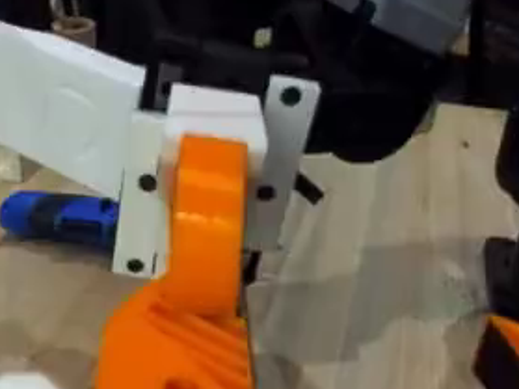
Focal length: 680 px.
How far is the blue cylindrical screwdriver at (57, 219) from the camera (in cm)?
55.0
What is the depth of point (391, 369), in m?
0.439
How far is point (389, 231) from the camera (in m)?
0.594
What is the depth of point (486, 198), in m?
0.656
